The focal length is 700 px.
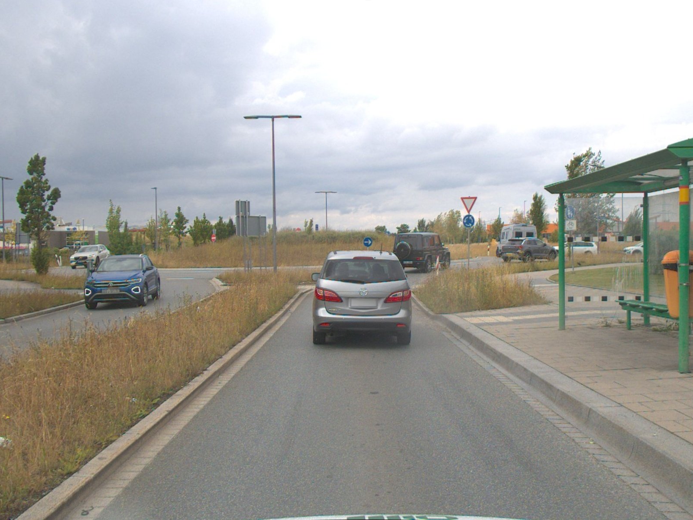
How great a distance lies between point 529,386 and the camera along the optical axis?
325 inches

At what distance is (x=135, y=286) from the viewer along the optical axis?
22.0 metres

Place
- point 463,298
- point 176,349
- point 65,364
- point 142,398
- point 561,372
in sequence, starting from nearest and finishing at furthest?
point 142,398 → point 561,372 → point 65,364 → point 176,349 → point 463,298

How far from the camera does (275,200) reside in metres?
31.4

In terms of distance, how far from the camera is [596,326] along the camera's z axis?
12237 mm

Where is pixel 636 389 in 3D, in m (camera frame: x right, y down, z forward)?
(2.89, 1.23, 6.93)

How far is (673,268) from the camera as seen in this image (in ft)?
25.7

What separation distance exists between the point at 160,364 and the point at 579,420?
4960mm

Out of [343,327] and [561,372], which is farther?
[343,327]

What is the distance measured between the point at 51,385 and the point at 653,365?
6528 mm

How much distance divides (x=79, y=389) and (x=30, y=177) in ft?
107

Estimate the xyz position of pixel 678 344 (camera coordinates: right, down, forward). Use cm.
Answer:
(459, 111, 956)

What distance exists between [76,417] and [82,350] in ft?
11.1

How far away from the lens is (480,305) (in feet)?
57.3

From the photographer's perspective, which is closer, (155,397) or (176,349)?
(155,397)

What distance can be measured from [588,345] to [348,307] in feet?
12.6

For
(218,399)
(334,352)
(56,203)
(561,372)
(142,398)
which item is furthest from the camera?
(56,203)

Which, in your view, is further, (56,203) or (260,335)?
(56,203)

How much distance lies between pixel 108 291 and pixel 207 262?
2201cm

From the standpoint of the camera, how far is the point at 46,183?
36409 millimetres

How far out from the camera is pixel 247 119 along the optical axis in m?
31.4

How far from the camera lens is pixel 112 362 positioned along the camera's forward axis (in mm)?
8874

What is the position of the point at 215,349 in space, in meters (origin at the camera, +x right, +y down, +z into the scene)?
(-1.88, 1.22, 10.14)
